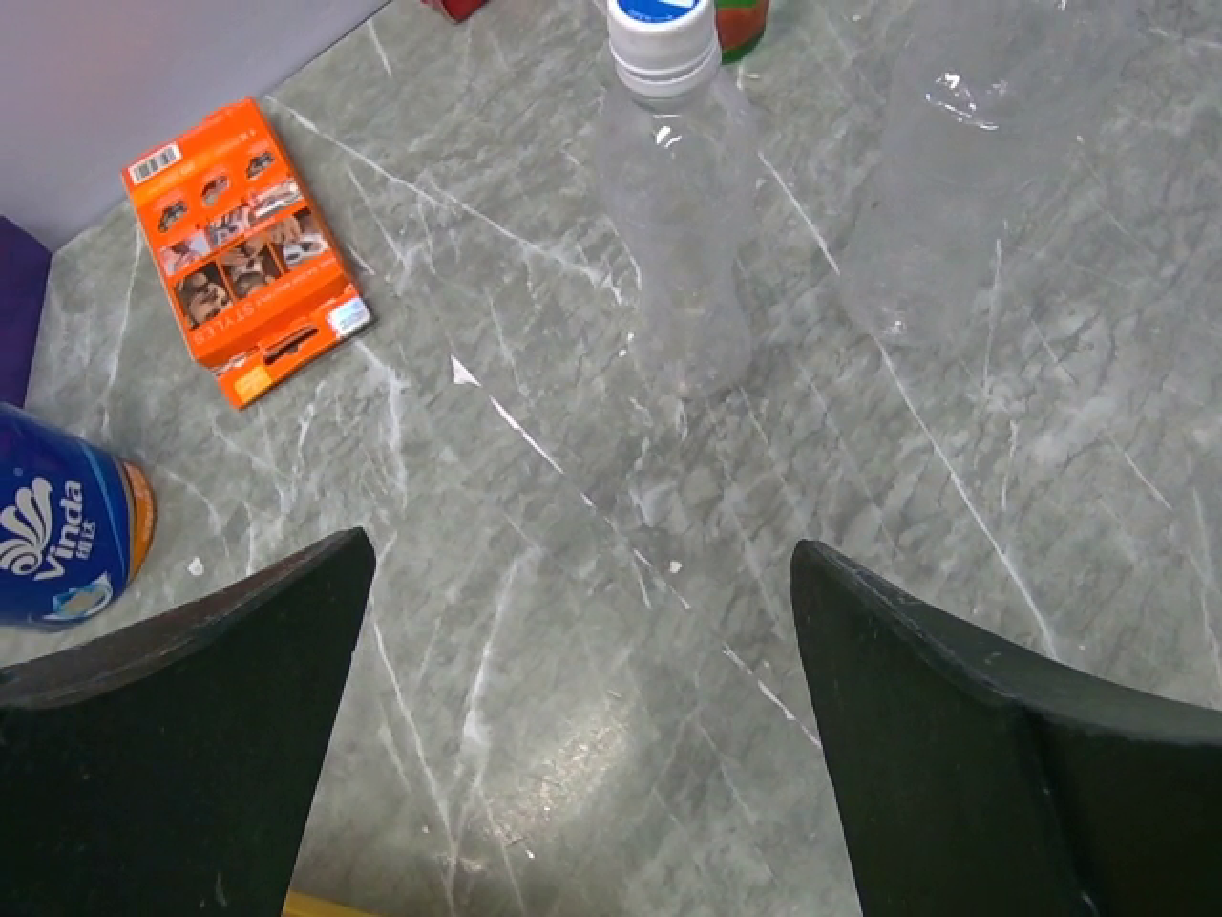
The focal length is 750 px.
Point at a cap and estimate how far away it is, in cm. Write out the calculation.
Position in the image: (663, 39)
Opposite edges: (611, 49), (718, 49)
Apparent span = 718 - 611 = 107 px
Physical span ≈ 3.1 cm
Depth = focal length × physical span / apparent span = 750 × 3.1 / 107 = 21.7 cm
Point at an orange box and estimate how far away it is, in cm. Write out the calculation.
Position in the image: (264, 297)
Opposite edges: (168, 294), (316, 210)
Apparent span = √((316 - 168)² + (294 - 210)²) = 170 px
Physical span ≈ 10.1 cm
Depth = focal length × physical span / apparent span = 750 × 10.1 / 170 = 44.6 cm
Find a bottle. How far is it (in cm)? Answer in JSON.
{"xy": [676, 157], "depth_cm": 23.9}
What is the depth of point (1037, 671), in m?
0.09
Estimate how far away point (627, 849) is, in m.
0.32
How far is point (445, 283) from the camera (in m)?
0.44
